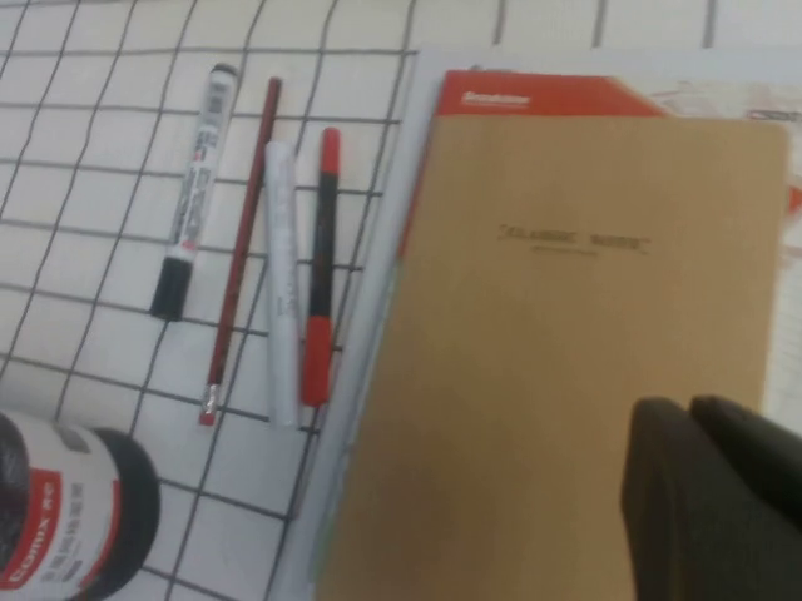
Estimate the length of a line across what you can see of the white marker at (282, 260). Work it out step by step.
Real span ≈ 14.3 cm
Edges: (281, 143), (285, 426)
Apparent span = √((285 - 281)² + (426 - 143)²) = 283 px
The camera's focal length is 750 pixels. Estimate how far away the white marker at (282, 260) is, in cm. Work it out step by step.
Distance = focal length × real span / apparent span = 750 × 14.3 / 283 = 37.9 cm
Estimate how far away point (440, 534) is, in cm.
28.5
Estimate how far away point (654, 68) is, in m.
0.335
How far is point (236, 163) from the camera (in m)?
0.404
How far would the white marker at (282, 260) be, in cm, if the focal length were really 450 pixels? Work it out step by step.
Distance = focal length × real span / apparent span = 450 × 14.3 / 283 = 22.7 cm
